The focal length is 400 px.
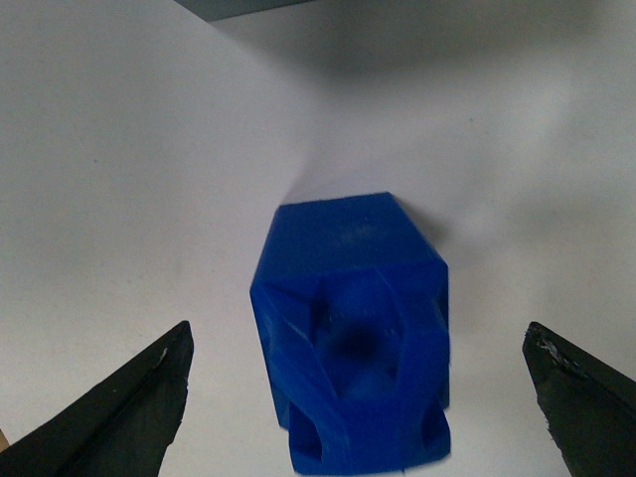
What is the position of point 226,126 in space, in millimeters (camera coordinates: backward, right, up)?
(-144, -34, 43)

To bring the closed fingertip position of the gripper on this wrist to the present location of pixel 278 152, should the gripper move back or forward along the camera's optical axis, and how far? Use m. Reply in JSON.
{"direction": "forward", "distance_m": 0.048}

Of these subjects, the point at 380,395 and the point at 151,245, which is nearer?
the point at 380,395

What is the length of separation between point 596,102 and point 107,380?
18.1cm

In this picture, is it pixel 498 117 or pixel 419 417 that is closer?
pixel 419 417

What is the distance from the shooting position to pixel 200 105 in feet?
0.463

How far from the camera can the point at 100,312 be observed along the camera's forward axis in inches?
6.69

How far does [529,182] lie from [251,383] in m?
0.149

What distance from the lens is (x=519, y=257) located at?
0.167 m

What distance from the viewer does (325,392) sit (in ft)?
0.256

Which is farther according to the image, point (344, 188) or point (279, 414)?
point (344, 188)

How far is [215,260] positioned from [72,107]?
2.98 inches

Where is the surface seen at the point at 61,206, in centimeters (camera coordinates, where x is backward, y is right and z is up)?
(-15.4, -10.1, 1.5)

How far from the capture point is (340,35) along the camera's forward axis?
13.5 centimetres

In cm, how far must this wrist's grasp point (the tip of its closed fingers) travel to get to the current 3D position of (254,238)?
7.2

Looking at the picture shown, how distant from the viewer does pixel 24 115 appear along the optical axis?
14.1 cm

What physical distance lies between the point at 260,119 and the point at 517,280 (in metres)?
0.127

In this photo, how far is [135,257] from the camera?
162 millimetres

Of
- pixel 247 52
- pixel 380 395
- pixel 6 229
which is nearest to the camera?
pixel 380 395

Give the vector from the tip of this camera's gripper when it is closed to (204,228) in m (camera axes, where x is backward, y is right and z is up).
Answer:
(-0.057, -0.053, 0.029)

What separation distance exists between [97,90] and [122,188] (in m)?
0.035

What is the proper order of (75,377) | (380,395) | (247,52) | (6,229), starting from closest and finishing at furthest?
(380,395) < (247,52) < (6,229) < (75,377)

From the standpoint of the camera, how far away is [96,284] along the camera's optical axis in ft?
0.543

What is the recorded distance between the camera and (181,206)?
0.154 meters

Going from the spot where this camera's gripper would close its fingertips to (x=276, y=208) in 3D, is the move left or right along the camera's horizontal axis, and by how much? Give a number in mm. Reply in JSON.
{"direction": "left", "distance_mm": 24}

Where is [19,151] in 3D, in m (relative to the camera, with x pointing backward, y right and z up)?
(-0.146, -0.111, 0.034)

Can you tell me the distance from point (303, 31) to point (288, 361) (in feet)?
0.363
